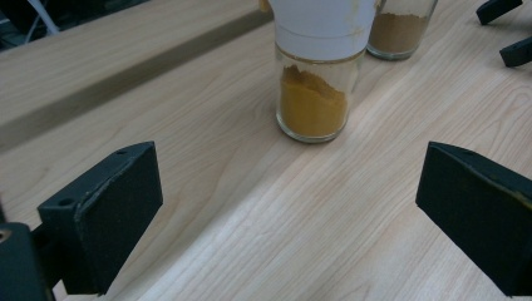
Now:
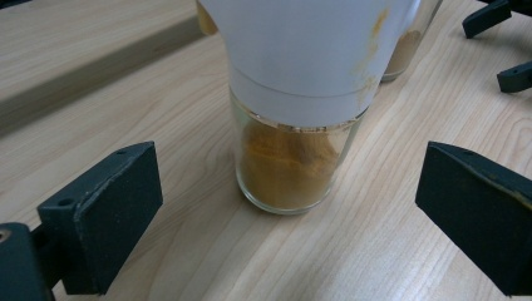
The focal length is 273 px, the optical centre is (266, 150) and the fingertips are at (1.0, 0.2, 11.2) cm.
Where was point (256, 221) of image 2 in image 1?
[290, 148]
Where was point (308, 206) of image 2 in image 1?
[327, 135]
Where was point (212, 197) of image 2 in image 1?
[259, 133]
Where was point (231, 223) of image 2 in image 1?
[272, 149]
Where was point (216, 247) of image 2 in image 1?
[260, 163]
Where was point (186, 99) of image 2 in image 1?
[240, 73]
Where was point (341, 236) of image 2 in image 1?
[352, 160]
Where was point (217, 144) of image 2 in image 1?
[263, 101]
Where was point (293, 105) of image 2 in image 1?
[311, 44]
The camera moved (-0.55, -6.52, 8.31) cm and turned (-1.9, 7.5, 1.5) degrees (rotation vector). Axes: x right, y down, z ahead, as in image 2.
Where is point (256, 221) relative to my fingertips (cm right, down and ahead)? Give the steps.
Match in image 1: (290, 148)
Lens distortion: small
With the camera's turn undone = (290, 148) rotated by (1.9, -7.5, -1.5) degrees = (254, 139)
Shift in y = 139 - 221 = -82 px
Pixels from centre = 139 - 150 = -11 px
Depth = (focal length × move down - pixels from centre × move ahead) / shift = (273 × (-6.52) - (-11) × 8.31) / (-82) = (-1779.96 - (-91.41)) / (-82) = -1688.55 / (-82) = 20.6 cm
Right of the camera = (x - centre x) × depth / focal length = (256 - 266) × 20.6 / 273 = -0.8 cm
Down from the camera = (y - centre y) × depth / focal length = (221 - 150) × 20.6 / 273 = 5.4 cm
From the fingertips = (right, down, depth) - fingertips = (-0.8, 5.4, 20.6) - (1.0, 0.2, 11.2) = (-1.8, 5.2, 9.4) cm
Between the fingers? no
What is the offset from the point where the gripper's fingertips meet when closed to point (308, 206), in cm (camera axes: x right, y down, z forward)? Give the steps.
Match in image 1: (327, 135)
Lens distortion: small
With the camera's turn undone = (327, 135) rotated by (1.9, -7.5, -1.5) degrees = (290, 125)
Shift in y = 125 - 206 = -81 px
Pixels from centre = 125 - 150 = -25 px
Depth = (focal length × move down - pixels from centre × move ahead) / shift = (273 × (-6.52) - (-25) × 8.31) / (-81) = (-1779.96 - (-207.75)) / (-81) = -1572.21 / (-81) = 19.4 cm
Right of the camera = (x - centre x) × depth / focal length = (308 - 266) × 19.4 / 273 = 3.0 cm
Down from the camera = (y - centre y) × depth / focal length = (206 - 150) × 19.4 / 273 = 4.0 cm
From the fingertips = (right, down, depth) - fingertips = (3.0, 4.0, 19.4) - (1.0, 0.2, 11.2) = (2.0, 3.8, 8.2) cm
Between the fingers? no
